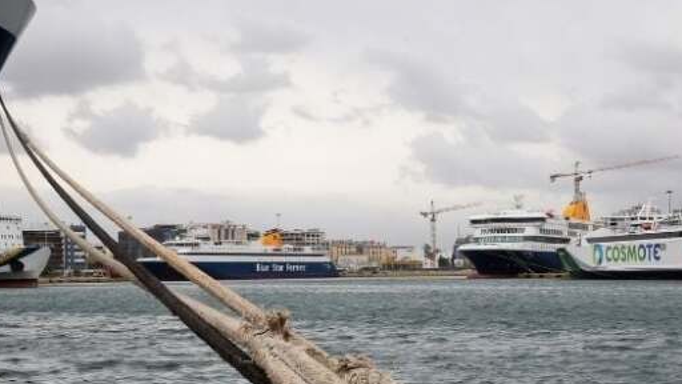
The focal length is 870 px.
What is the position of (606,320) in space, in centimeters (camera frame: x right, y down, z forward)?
(915, 442, 2889)

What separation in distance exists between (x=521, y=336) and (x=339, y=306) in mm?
23986

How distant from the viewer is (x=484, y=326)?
28.0 meters

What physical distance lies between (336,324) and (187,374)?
52.8 feet

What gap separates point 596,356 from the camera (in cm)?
1740

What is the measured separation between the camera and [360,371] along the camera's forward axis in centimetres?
425

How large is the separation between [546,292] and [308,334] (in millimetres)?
33518

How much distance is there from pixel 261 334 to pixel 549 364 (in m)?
12.5

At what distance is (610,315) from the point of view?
3194 cm

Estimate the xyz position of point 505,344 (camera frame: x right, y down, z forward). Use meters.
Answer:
(4.07, 3.77, 20.96)

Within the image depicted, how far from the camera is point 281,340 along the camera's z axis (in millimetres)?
4708

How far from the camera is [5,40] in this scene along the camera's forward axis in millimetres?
13157

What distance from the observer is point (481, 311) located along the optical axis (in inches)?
1449

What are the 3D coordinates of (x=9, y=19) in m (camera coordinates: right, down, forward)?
(-4.55, -2.37, 13.00)

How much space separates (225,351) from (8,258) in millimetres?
74755

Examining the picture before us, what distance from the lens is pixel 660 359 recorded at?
16569 mm

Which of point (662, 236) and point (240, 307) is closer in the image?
point (240, 307)

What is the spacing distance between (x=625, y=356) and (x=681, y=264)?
61975 millimetres

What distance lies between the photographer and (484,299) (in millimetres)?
49170
